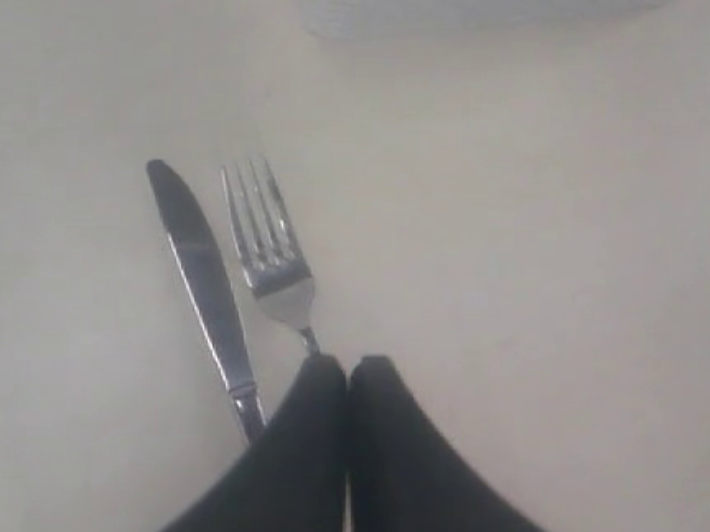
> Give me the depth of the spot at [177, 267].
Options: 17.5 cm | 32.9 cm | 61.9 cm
32.9 cm
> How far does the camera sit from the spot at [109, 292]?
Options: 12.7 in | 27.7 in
12.7 in
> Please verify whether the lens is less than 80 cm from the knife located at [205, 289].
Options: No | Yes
Yes
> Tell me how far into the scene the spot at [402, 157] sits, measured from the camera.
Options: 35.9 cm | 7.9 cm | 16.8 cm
35.9 cm
